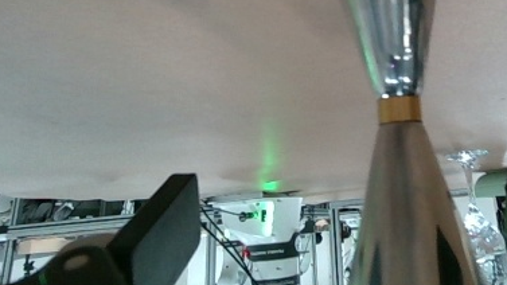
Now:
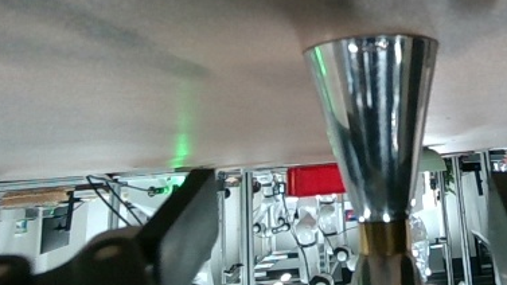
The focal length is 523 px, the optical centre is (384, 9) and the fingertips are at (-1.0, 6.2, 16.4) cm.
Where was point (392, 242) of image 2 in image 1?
[406, 113]
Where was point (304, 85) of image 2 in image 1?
[345, 30]
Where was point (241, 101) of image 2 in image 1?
[298, 61]
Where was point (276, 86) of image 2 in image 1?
[323, 31]
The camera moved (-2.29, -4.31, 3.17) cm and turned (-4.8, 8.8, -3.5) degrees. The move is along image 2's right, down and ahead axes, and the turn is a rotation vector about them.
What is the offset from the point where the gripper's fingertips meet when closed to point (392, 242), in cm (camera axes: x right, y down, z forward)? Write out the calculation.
Match in image 1: (406, 113)
Lens distortion: small
Corrected for the turn = (406, 113) rotated by (4.8, -8.8, 3.5) degrees = (321, 67)
Parallax in y = 67 - 242 = -175 px
Pixels from centre = 67 - 9 = 58 px
Depth = (focal length * move down - pixels from centre * move ahead) / parallax = (523 * (-4.31) - 58 * 3.17) / (-175) = (-2254.13 - 183.86) / (-175) = -2437.99 / (-175) = 13.9 cm
Right of the camera = (x - centre x) * depth / focal length = (392 - 384) * 13.9 / 523 = 0.2 cm
Down from the camera = (y - centre y) * depth / focal length = (242 - 9) * 13.9 / 523 = 6.2 cm
Offset = (right, down, depth) - fingertips = (0.2, 6.2, 13.9) - (-1.0, 6.2, 16.4) = (1.2, 0.0, -2.5) cm
Would closing now pinch that exact spot? maybe
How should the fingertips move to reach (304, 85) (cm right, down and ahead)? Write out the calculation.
Match in image 1: (345, 30)
Lens distortion: small
Corrected for the turn = (345, 30) rotated by (4.8, -8.8, 3.5) degrees = (263, -19)
Parallax in y = -19 - 85 = -104 px
Pixels from centre = -19 - 9 = -28 px
Depth = (focal length * move down - pixels from centre * move ahead) / parallax = (523 * (-4.31) - (-28) * 3.17) / (-104) = (-2254.13 - (-88.76)) / (-104) = -2165.37 / (-104) = 20.8 cm
Right of the camera = (x - centre x) * depth / focal length = (304 - 384) * 20.8 / 523 = -3.2 cm
Down from the camera = (y - centre y) * depth / focal length = (85 - 9) * 20.8 / 523 = 3.0 cm
Offset = (right, down, depth) - fingertips = (-3.2, 3.0, 20.8) - (-1.0, 6.2, 16.4) = (-2.2, -3.2, 4.4) cm
Would closing now pinch that exact spot? no
